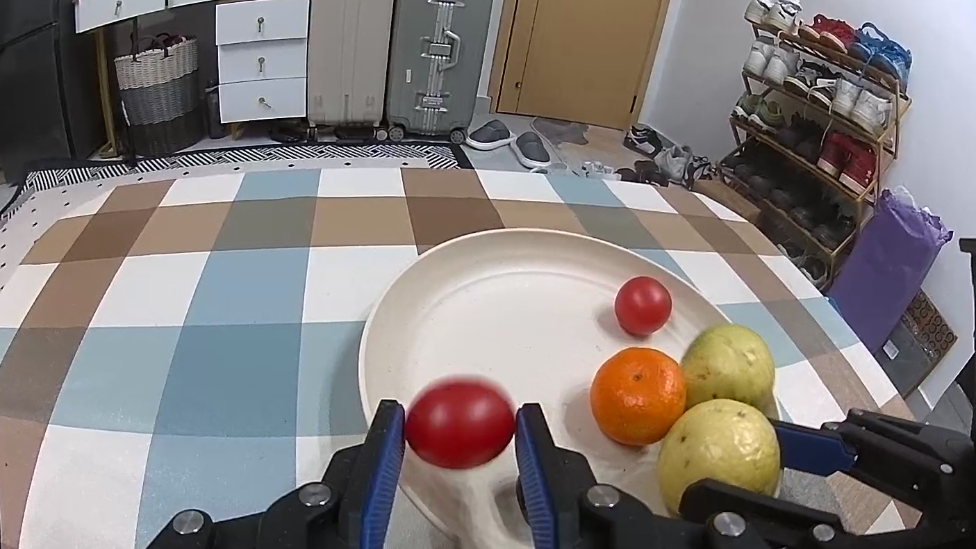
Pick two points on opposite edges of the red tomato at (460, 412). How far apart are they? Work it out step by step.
Actual size: about 2.6 cm
Opposite edges: (460, 377), (460, 470)
Size in the image = 470 - 377 = 93 px
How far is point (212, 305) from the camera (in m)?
0.197
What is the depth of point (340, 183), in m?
0.311
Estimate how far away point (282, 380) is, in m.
0.172
